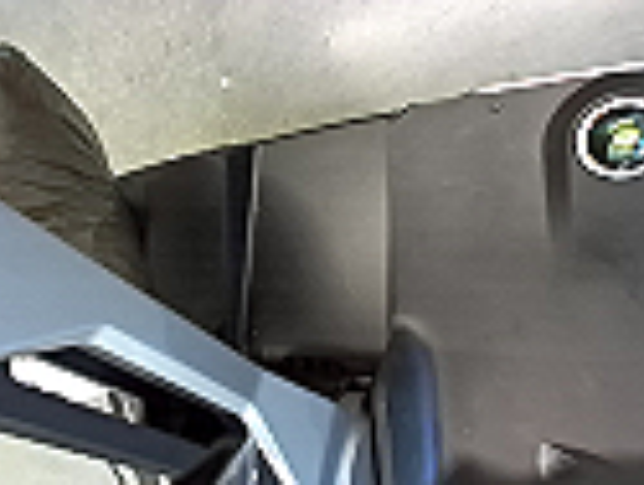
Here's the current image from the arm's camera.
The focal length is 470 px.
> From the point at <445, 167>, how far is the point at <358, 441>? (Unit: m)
roughly 0.22 m
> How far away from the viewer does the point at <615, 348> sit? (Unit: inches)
roughly 12 in
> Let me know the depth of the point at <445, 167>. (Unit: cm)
roughly 37 cm
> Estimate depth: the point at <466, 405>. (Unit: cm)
roughly 35 cm
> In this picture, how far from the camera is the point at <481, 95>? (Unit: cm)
roughly 36 cm
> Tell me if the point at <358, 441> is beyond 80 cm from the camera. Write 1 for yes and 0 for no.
0
